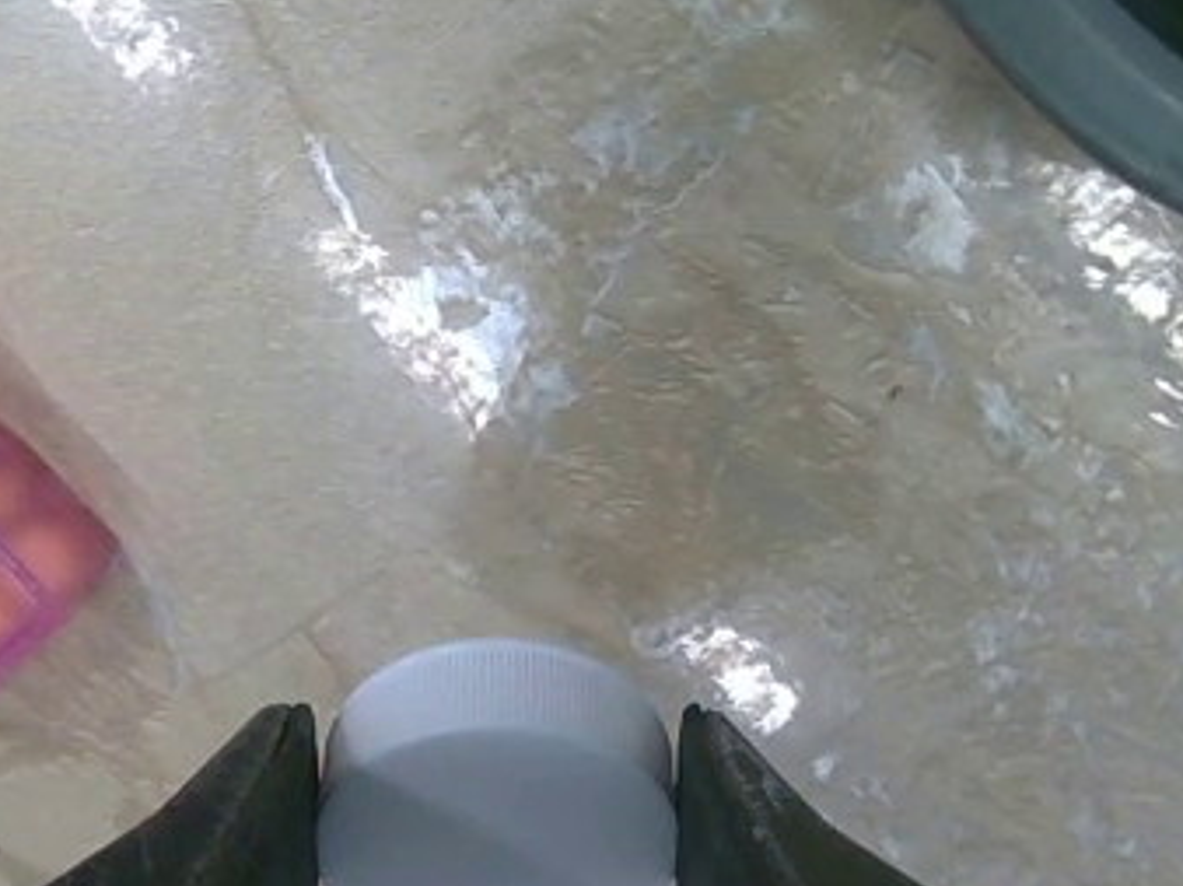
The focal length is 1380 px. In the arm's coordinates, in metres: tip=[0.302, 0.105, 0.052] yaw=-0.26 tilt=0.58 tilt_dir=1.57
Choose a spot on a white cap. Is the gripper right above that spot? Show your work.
White cap: pixel (498, 772)
Where the gripper would land: (501, 740)
Error right in the image ≈ 0.002 m
Error up in the image ≈ 0.004 m
Image right, in the arm's axes = (cos(yaw), sin(yaw)) = (cos(-0.26), sin(-0.26)) = (0.966, -0.257)
Image up, in the arm's axes = (-sin(yaw), cos(yaw)) = (0.257, 0.966)
Move = error right * image right + error up * image up = 0.002 * (0.966, -0.257) + 0.004 * (0.257, 0.966) = (0.003, 0.003) m
New position = tip + move = (0.302, 0.105) + (0.003, 0.003) = (0.305, 0.108) m
Distance to move = sqrt(0.003^2 + 0.003^2) = 0.004 m
Lined up (within 0.02 m)? 0.004 < 0.02, so yes
